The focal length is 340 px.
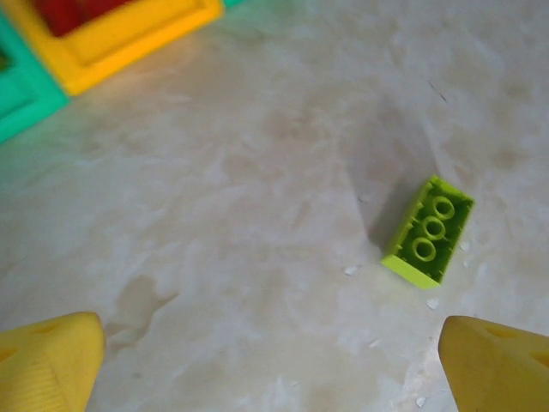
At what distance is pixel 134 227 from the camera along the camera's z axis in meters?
0.205

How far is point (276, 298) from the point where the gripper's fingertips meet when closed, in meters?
0.107

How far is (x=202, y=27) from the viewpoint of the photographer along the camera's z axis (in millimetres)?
266

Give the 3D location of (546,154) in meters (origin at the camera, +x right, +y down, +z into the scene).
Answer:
(0.215, -0.042, 0.257)

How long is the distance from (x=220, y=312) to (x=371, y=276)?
3.70 inches

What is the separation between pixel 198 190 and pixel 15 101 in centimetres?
11.2

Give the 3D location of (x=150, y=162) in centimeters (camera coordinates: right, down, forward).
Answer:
(-7.7, -3.0, 22.1)

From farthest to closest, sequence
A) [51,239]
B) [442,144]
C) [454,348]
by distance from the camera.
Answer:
[442,144]
[51,239]
[454,348]

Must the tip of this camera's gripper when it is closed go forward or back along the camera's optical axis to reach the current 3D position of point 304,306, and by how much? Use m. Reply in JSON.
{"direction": "forward", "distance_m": 0.105}

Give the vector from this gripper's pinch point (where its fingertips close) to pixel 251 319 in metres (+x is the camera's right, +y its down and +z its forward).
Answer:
(-0.011, 0.029, 0.099)

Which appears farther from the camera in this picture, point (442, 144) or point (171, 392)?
point (442, 144)

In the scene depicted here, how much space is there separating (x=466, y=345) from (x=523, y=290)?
0.178 m

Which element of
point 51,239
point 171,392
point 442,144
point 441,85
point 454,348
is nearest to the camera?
point 454,348

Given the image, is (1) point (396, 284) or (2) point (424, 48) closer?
(1) point (396, 284)

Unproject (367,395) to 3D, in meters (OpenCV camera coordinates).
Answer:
(0.055, 0.103, 0.185)

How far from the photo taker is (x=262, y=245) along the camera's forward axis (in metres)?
0.209

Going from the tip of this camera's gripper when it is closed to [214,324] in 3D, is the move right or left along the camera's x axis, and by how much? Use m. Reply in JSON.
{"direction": "left", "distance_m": 0.031}

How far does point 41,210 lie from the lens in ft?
0.664

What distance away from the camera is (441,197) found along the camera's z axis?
0.689ft

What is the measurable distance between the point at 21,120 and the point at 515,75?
14.53 inches

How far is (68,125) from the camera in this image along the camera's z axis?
0.224 m

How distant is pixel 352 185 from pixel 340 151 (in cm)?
2.7

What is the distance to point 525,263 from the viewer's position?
0.223 m

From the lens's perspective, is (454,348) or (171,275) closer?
(454,348)

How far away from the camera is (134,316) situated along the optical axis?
18.7 cm

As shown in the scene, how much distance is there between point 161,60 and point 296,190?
14.2cm

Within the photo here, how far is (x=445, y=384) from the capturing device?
191 millimetres
